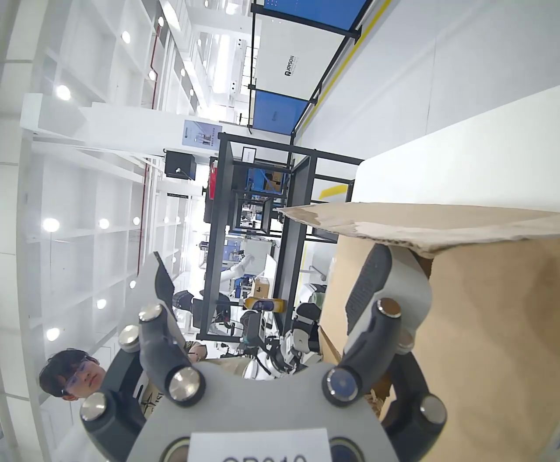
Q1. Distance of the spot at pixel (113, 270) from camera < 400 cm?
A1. No

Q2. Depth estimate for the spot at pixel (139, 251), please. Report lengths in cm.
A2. Around 539.9 cm

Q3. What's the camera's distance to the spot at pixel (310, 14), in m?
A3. Around 2.004 m

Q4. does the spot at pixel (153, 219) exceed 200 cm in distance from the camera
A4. Yes

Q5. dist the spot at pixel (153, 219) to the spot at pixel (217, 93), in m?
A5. Around 3.528 m

